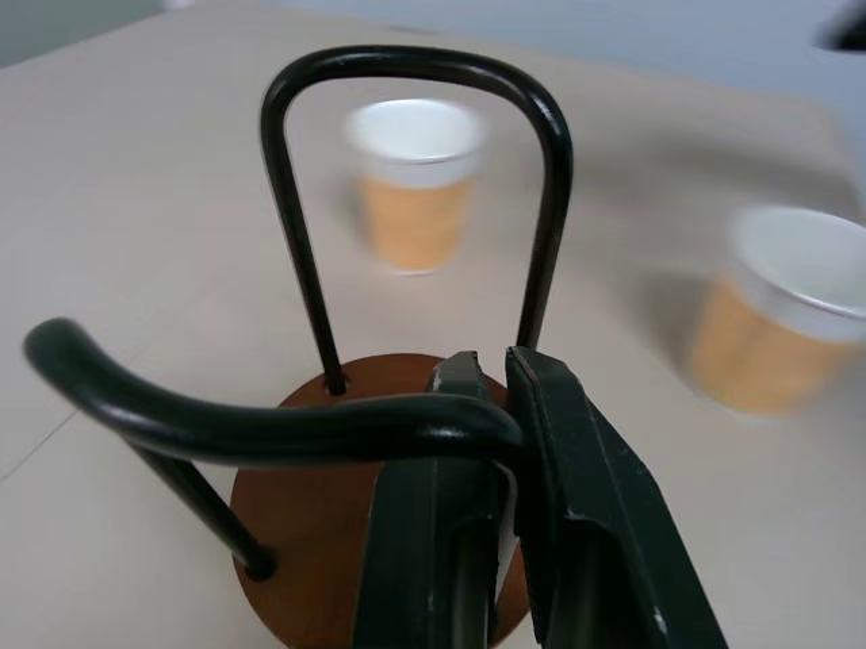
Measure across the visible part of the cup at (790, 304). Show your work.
Actual span: about 10.0 cm
Edges: (753, 413), (822, 214)
Apparent span = sqrt((822 - 753)^2 + (413 - 214)^2) = 211 px
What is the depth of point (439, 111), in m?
0.309
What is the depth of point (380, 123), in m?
0.302
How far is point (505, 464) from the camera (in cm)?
6.7
